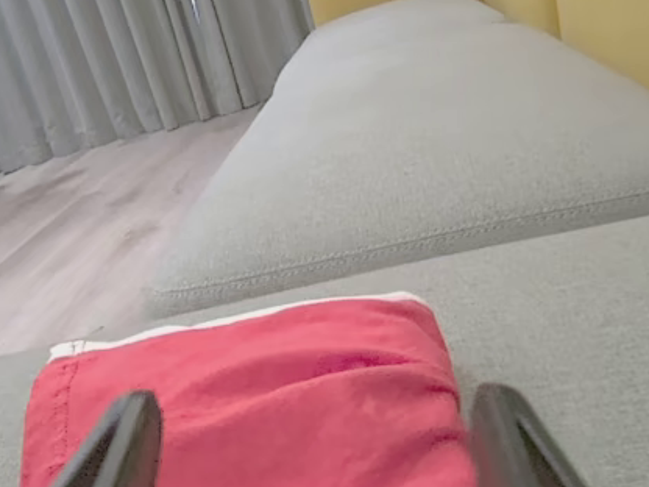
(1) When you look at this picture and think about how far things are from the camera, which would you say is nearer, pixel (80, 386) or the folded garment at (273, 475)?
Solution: the folded garment at (273, 475)
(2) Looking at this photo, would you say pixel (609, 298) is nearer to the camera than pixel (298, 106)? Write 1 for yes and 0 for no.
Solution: 1
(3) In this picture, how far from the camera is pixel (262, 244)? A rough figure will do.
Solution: 0.70 meters
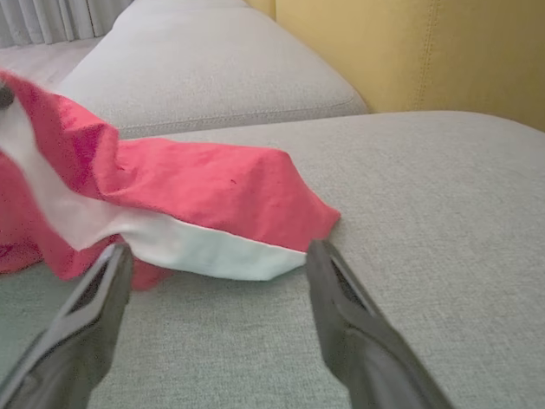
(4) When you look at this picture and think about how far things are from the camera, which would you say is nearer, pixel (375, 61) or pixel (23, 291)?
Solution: pixel (23, 291)
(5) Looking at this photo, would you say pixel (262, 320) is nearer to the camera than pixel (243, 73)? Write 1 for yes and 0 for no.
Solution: 1
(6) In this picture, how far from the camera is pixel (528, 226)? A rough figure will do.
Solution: 0.30 meters
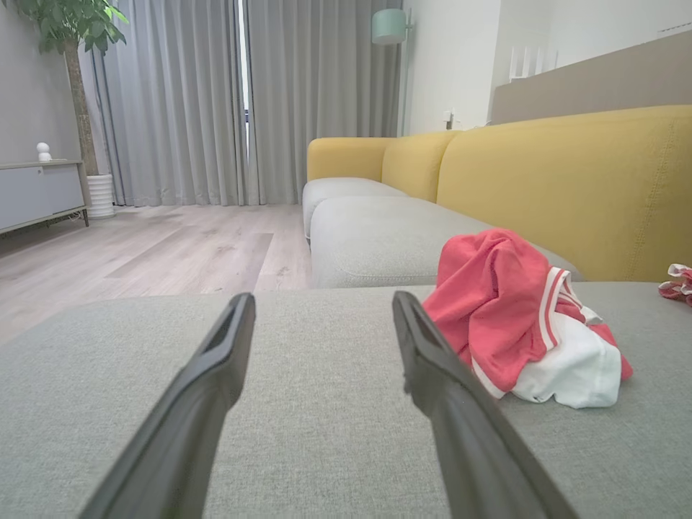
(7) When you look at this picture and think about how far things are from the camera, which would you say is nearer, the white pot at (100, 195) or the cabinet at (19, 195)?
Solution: the cabinet
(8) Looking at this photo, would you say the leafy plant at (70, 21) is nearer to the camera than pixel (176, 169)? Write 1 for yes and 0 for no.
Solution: 1
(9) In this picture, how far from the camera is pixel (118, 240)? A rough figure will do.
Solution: 2.22 meters
